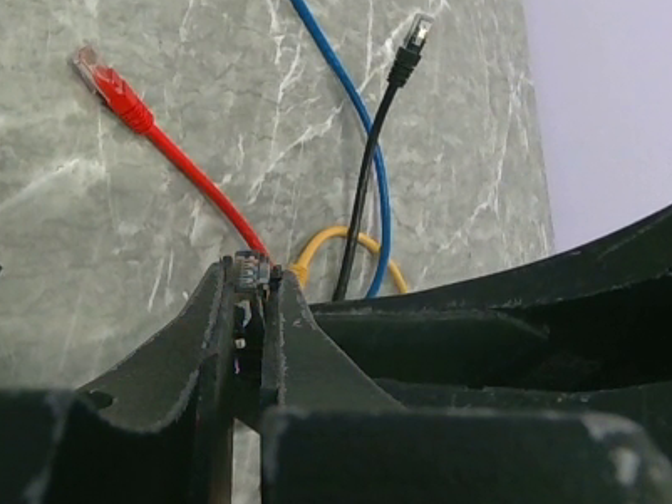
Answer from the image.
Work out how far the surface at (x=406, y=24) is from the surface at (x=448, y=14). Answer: They're about 97 millimeters apart.
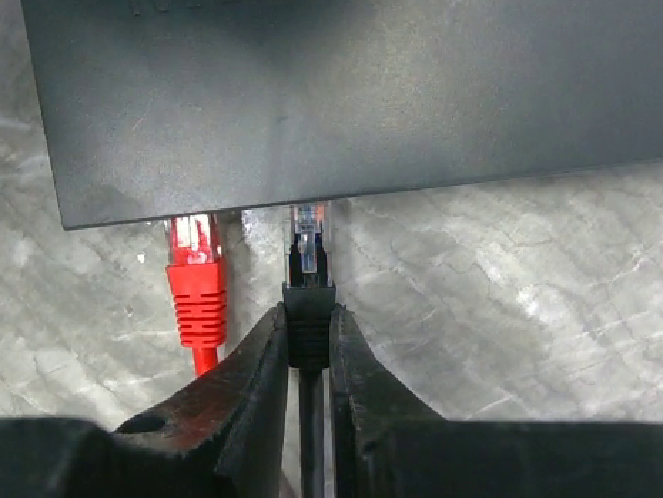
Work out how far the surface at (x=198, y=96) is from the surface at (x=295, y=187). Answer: They're about 29 millimeters apart.
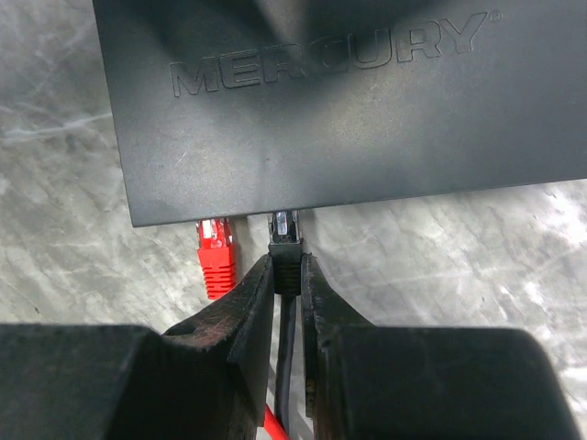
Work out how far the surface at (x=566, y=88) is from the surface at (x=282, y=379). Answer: They're about 145 millimeters apart.
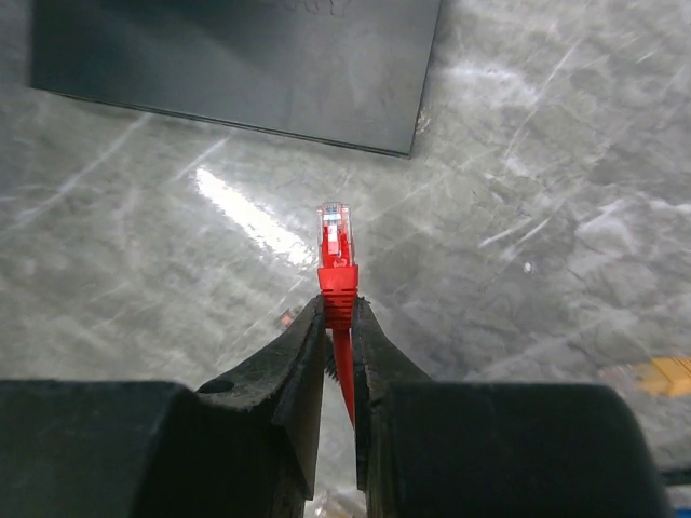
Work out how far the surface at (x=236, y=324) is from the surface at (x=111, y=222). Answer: They're about 78 millimeters apart.
